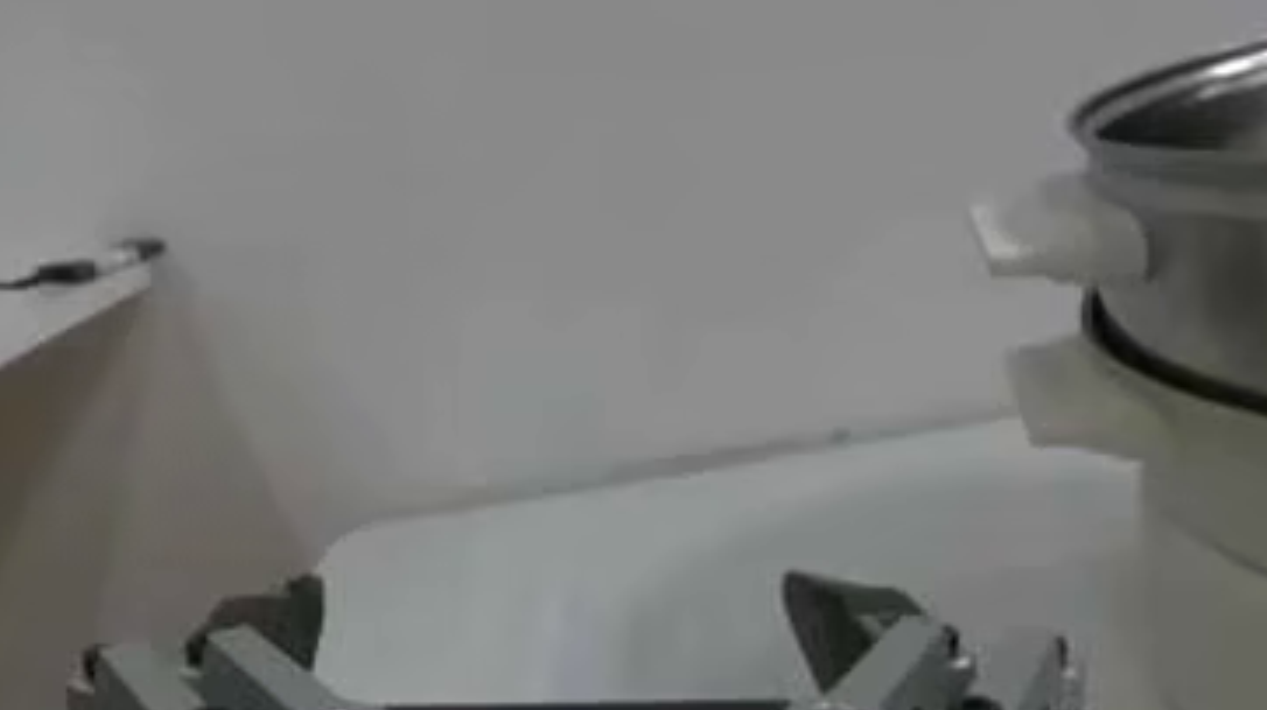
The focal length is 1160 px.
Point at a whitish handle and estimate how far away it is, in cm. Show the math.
Position in the image: (1051, 232)
Opposite edges: (974, 230), (1142, 230)
Span in the image = 1142 - 974 = 168 px
Physical span ≈ 5.3 cm
Distance = focal length × physical span / span in the image = 1160 × 5.3 / 168 = 36.6 cm
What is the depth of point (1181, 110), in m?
0.455
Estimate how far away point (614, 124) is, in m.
0.724
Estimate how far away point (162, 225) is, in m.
0.789
